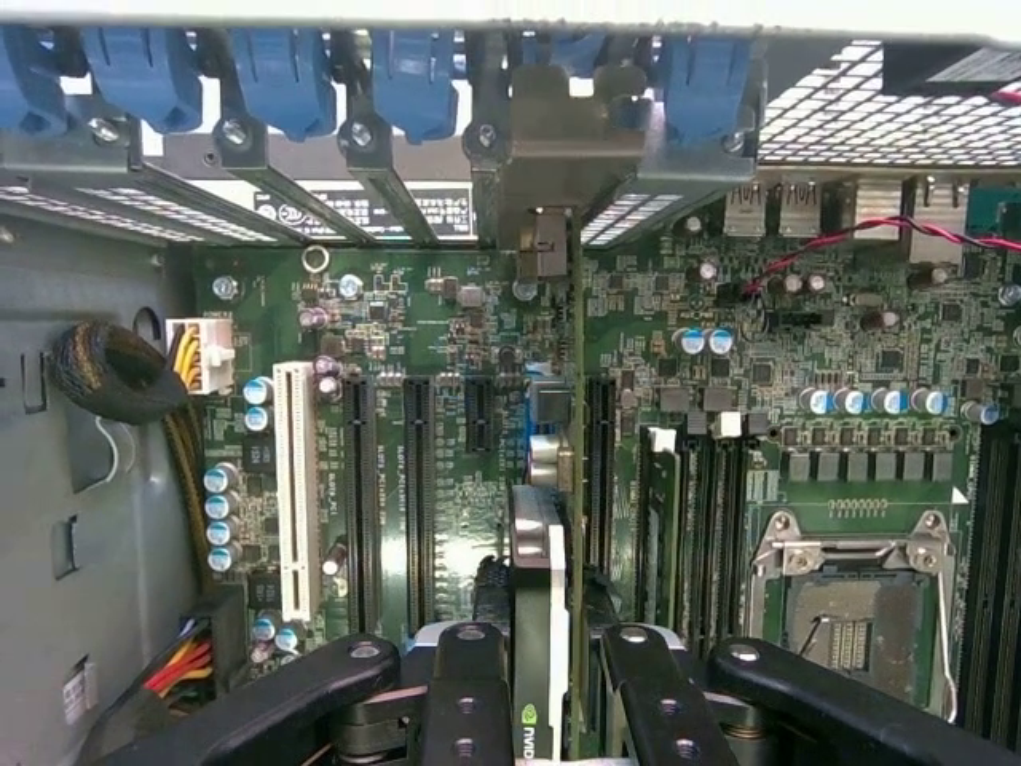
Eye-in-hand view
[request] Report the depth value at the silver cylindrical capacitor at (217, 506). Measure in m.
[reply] Around 0.210 m
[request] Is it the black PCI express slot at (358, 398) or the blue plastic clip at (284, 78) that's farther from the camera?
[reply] The black PCI express slot
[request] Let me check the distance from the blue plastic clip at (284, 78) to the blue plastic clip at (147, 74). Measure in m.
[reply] Around 0.019 m
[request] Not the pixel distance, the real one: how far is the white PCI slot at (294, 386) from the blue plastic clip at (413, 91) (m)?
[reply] Around 0.132 m
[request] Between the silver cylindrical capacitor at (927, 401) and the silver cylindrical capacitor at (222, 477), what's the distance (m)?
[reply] Around 0.241 m
